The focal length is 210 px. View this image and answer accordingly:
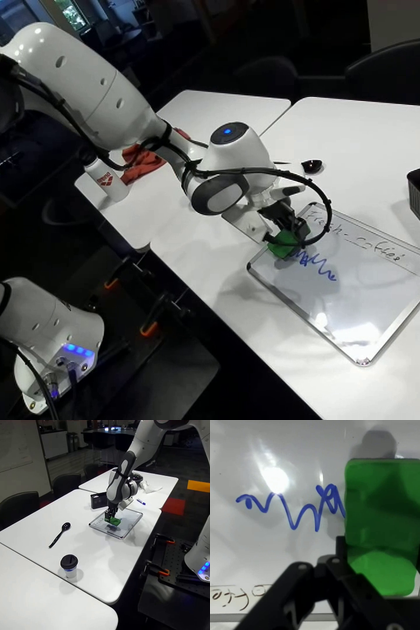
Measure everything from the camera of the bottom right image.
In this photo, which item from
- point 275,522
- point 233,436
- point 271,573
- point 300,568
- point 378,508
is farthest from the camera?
point 271,573

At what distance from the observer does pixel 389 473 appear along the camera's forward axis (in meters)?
0.135

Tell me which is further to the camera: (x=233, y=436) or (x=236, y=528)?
(x=236, y=528)

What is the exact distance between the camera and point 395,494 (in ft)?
0.455

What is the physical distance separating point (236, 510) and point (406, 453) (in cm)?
17.5

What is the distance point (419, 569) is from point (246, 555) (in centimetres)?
18.6

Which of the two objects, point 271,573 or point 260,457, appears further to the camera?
point 271,573

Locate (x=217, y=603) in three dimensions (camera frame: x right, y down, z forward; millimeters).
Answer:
(-125, 101, 294)

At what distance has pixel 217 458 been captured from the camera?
0.208 m

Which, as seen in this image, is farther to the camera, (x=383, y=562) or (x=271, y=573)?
(x=271, y=573)

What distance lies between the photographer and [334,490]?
0.208 m

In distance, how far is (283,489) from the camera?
8.42 inches

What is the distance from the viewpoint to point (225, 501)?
0.743 ft

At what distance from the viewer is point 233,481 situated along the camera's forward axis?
0.708 ft

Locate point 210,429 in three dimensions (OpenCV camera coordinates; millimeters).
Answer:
(-89, -82, 197)

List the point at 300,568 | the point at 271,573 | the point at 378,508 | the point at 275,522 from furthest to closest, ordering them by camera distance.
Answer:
the point at 271,573 > the point at 275,522 > the point at 378,508 > the point at 300,568

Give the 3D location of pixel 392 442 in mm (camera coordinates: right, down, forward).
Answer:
(69, -73, 182)

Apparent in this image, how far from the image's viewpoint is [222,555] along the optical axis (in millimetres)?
257

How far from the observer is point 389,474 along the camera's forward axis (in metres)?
0.135

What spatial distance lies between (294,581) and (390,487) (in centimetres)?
8.6

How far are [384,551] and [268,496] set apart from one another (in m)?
0.127

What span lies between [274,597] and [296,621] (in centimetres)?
2.0

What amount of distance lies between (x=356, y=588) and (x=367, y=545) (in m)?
0.066
